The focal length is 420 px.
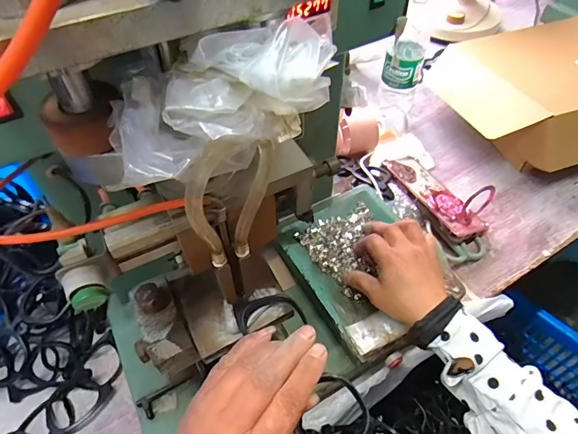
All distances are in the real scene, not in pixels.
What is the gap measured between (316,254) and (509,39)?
89.3 centimetres

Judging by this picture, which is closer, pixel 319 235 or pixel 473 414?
pixel 473 414

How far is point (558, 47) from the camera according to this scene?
3.054ft

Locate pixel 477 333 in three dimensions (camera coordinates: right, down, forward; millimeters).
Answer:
(179, 110, 393)

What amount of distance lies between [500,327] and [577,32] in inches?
26.72

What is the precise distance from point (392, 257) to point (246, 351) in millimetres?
203

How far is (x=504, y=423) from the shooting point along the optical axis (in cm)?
36.1

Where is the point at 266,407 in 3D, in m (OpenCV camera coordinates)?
(-0.013, 0.116, 0.258)

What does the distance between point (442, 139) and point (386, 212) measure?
0.27 m

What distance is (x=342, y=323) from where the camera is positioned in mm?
441

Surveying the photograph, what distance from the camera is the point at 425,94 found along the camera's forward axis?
80.0 centimetres

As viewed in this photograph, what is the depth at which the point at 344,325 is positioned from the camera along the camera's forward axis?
1.444ft

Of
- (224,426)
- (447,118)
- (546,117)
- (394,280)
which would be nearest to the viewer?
(224,426)

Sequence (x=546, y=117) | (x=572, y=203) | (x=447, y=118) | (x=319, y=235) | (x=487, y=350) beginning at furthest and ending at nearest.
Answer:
(x=447, y=118), (x=572, y=203), (x=546, y=117), (x=319, y=235), (x=487, y=350)

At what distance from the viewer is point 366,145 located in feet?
2.18

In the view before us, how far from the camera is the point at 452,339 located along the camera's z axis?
0.38 meters

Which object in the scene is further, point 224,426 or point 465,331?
point 465,331

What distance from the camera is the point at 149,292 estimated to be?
313 mm

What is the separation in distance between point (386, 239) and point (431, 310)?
0.10 metres

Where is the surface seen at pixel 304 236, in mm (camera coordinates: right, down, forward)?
(19, 24, 515)

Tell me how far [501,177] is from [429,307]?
0.37m

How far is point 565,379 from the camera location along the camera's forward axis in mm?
916

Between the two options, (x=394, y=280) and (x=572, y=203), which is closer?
(x=394, y=280)
